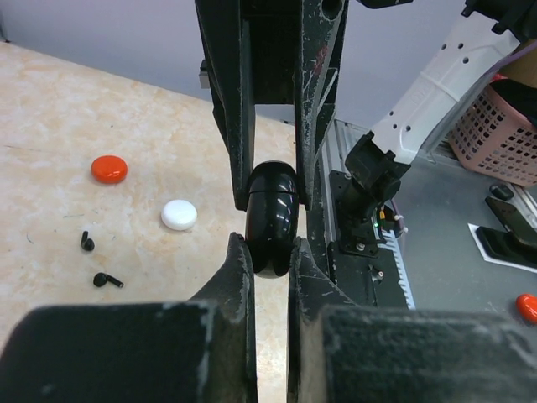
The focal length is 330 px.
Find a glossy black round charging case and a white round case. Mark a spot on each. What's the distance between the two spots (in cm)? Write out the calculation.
Glossy black round charging case: pixel (273, 213), depth ~ 12.1 cm
White round case: pixel (179, 215), depth ~ 45.7 cm
Offset in the image plane ~ 13.1 cm
Depth offset = 45.7 - 12.1 = 33.6 cm
Distance = sqrt(offset in the image plane**2 + depth offset**2) = sqrt(13.1**2 + 33.6**2) = 36.1 cm
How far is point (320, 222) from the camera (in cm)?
57.5
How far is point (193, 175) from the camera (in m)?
0.544
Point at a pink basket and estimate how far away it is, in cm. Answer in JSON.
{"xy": [503, 134], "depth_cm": 74.5}
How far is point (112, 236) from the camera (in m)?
0.425
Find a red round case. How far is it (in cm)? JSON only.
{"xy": [110, 169], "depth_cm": 47.7}
